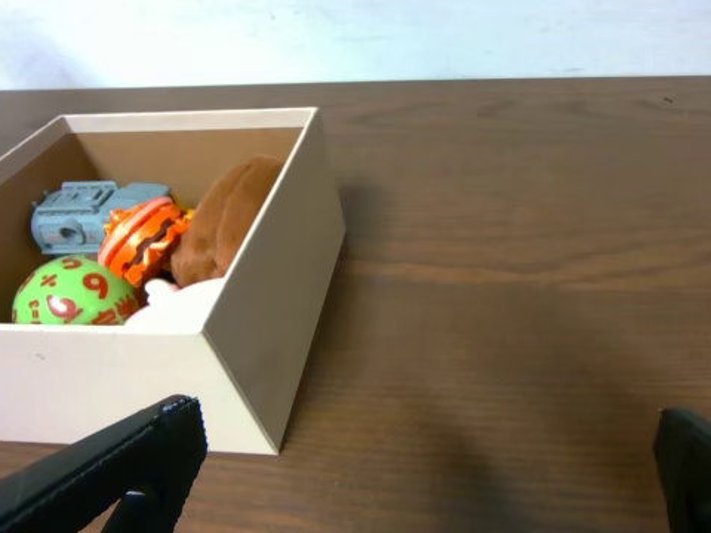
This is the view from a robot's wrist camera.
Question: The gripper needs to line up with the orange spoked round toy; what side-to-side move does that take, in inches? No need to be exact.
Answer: Left: 6 inches

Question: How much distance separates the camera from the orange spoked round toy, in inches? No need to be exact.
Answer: Around 11 inches

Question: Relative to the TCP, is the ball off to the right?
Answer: No

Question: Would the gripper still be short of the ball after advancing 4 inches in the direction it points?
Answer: Yes

